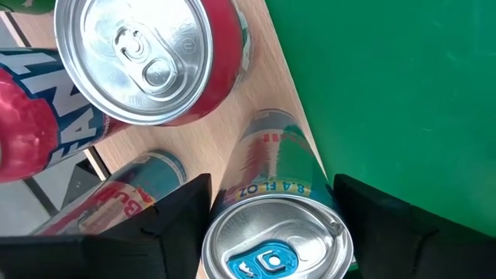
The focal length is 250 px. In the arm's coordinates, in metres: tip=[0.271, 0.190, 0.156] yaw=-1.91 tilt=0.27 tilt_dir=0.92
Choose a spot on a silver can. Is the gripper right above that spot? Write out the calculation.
Silver can: at (277, 236)
Where the gripper would land: (273, 185)
Offset right in the picture: about 0.006 m
Offset up in the picture: about -0.006 m
Picture right, in the arm's axes = (cos(yaw), sin(yaw)) = (cos(-1.91), sin(-1.91)) = (-0.333, -0.943)
Picture up, in the arm's axes = (-sin(yaw), cos(yaw)) = (0.943, -0.333)
Move = offset right * picture right + offset up * picture up = 0.006 * (-0.333, -0.943) + (-0.006) * (0.943, -0.333) = (-0.008, -0.004) m
Goal = tip + move = (0.271, 0.190) + (-0.008, -0.004) = (0.263, 0.186) m
Length of the move = sqrt((-0.008)^2 + (-0.004)^2) = 0.009 m
Lined up (within 0.02 m)? 0.009 < 0.02, so yes
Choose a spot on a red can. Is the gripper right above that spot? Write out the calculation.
Red can: at (157, 64)
Where the gripper would land: (273, 185)
Offset right in the picture: about -0.040 m
Offset up in the picture: about 0.051 m
Picture right, in the arm's axes = (cos(yaw), sin(yaw)) = (cos(-1.91), sin(-1.91)) = (-0.333, -0.943)
Picture up, in the arm's axes = (-sin(yaw), cos(yaw)) = (0.943, -0.333)
Move = offset right * picture right + offset up * picture up = -0.040 * (-0.333, -0.943) + 0.051 * (0.943, -0.333) = (0.061, 0.021) m
Goal = tip + move = (0.271, 0.190) + (0.061, 0.021) = (0.332, 0.211) m
Length of the move = sqrt(0.061^2 + 0.021^2) = 0.065 m
Lined up (within 0.02 m)? 0.065 >= 0.02, so no
